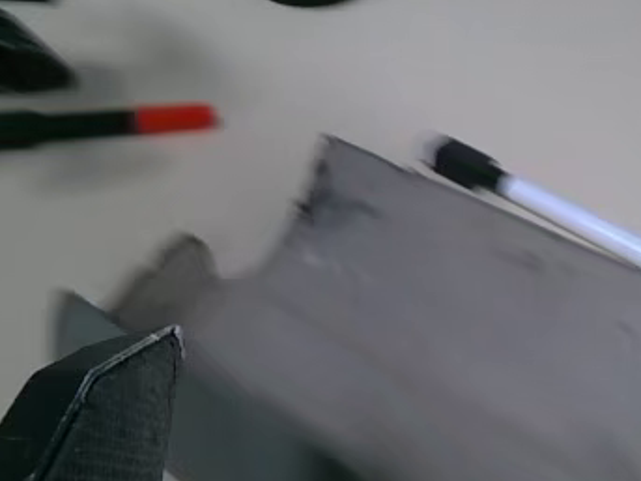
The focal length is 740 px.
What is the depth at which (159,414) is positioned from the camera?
9.4cm

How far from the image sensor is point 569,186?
29.0 centimetres

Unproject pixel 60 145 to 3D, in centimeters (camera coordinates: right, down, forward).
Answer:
(-10.2, -3.7, 30.1)

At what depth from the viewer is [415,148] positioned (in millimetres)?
305

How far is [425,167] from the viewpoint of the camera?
0.294 meters

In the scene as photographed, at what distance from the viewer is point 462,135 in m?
0.315

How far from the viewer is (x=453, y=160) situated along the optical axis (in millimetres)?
285

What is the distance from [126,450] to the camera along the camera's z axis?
0.261 feet

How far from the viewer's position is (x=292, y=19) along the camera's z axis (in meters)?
0.404

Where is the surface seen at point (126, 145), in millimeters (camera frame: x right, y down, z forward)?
(-77, -37, 304)

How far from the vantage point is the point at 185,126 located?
1.019ft
